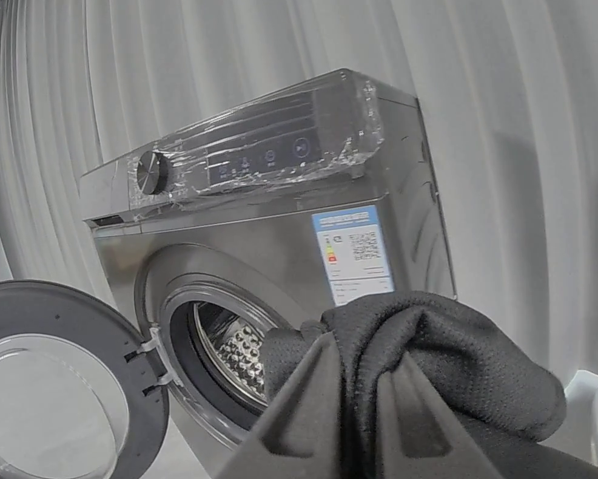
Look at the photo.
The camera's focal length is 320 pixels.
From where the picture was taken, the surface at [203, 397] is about 60.4 centimeters away.
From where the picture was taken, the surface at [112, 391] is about 53.6 centimeters away.
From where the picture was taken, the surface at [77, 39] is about 113.5 centimeters away.
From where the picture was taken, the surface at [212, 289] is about 45.4 centimeters away.
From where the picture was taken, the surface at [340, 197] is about 30.0 centimeters away.
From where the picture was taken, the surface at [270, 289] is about 39.6 centimeters away.
